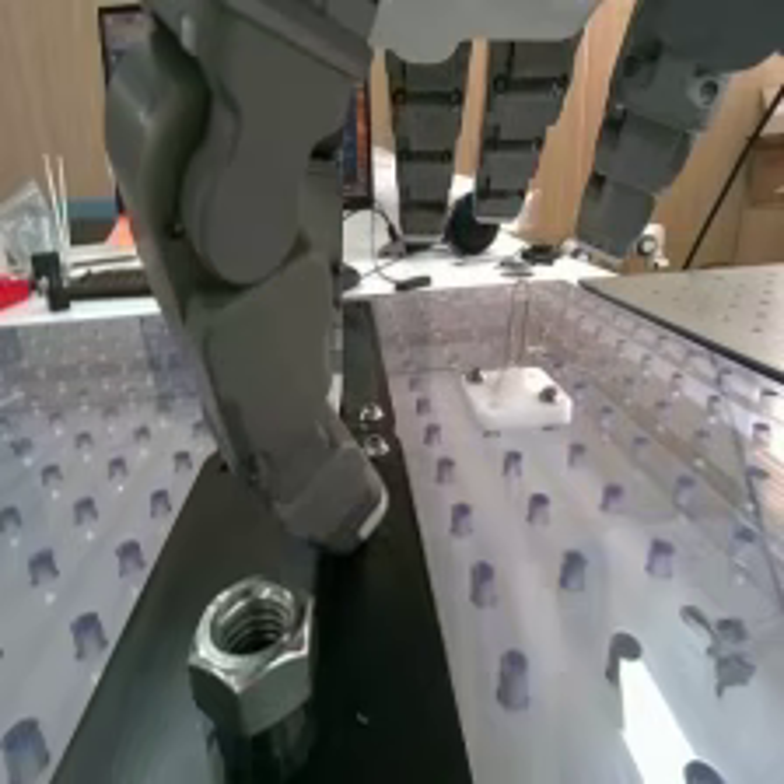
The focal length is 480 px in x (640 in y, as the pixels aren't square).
Q1. To tow the monitor over to the metal hex nut at pixel column 250, row 666, which way should the robot drag it, right or left?
A1. Right.

Q2. Hit the metal hex nut at pixel column 250, row 666 from its left side, as seen in the image: would it move toward the picture's middle?
A2. Yes.

Q3. Dragging the monitor to the left in the image: toward the centre or away from the centre?
A3. Away from the centre.

Q4. If the true camera distance of the metal hex nut at pixel column 250, row 666 were mistakenly recorded as the distance of the monitor, would the recorded value for the monitor be too high or too low?
A4. Too low.

